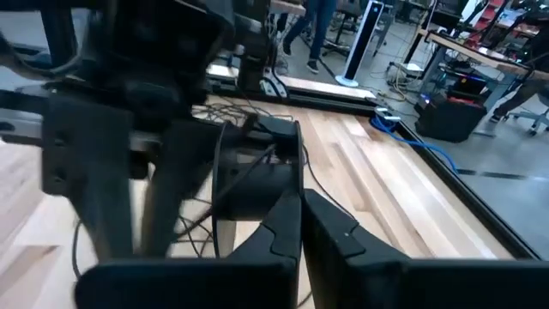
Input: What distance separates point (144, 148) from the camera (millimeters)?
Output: 143mm.
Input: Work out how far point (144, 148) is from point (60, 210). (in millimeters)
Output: 241mm.
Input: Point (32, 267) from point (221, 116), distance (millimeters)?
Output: 359mm.
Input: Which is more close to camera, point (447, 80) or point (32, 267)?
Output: Point (32, 267).
